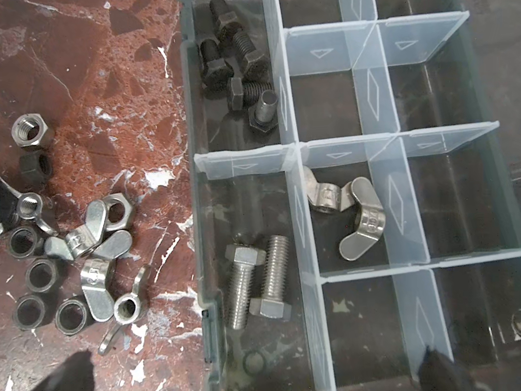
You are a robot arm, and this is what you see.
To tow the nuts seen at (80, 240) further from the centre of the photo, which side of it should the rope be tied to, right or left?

left

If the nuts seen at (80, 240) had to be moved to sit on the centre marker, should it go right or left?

right

